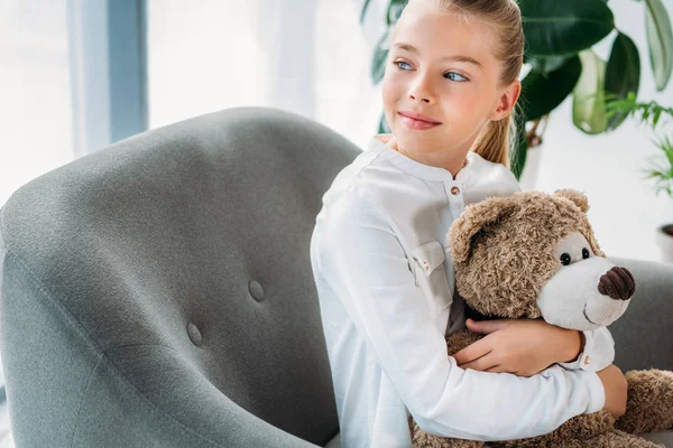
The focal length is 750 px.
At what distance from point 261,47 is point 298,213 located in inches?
48.4

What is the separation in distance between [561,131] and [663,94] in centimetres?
35

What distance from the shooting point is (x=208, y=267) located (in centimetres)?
108

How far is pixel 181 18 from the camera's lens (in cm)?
210

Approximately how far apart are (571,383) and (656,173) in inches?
49.6

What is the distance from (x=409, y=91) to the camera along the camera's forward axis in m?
0.94

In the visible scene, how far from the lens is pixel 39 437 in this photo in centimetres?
87

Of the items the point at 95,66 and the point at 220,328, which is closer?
the point at 220,328

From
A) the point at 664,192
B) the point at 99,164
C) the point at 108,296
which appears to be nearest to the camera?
the point at 108,296

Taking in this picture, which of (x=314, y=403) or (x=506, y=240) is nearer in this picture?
(x=506, y=240)

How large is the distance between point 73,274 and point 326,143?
2.15 ft

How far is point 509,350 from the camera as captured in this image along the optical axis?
892mm

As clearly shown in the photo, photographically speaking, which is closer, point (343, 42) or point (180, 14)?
point (180, 14)

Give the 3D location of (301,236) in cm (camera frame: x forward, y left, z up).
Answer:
(127, 6, -2)

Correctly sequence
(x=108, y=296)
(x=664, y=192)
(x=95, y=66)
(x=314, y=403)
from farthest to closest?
(x=664, y=192)
(x=95, y=66)
(x=314, y=403)
(x=108, y=296)

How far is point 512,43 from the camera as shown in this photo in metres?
1.00

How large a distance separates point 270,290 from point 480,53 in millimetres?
496

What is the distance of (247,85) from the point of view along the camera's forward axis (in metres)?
2.36

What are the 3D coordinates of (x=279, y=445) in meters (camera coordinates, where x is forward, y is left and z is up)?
(0.77, 0.06, -0.23)

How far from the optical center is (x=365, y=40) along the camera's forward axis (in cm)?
260

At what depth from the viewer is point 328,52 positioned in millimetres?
2555

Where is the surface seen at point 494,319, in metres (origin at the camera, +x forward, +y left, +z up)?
(0.94, -0.20, -0.12)

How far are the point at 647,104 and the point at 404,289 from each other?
1.25 m
